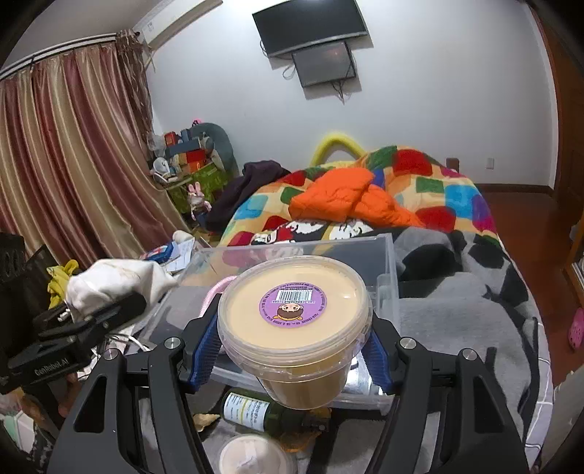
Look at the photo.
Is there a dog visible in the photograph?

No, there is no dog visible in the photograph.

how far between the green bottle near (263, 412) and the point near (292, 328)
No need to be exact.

5 in

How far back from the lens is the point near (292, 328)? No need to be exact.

3 in

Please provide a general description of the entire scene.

The photograph shows an indoor room with pale walls, a reddish-brown curtain on the left and dark panels mounted high on the wall. In the foreground, black gripper parts frame a pale-lidded container in front of a translucent bin. Behind the bin are patterned, multicoloured fabrics and various other belongings.

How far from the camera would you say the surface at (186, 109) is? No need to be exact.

66 in

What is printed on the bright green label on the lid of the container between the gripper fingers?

The label on that lid is purple rather than bright green, and it bears a small picture with some text that cannot be read clearly.

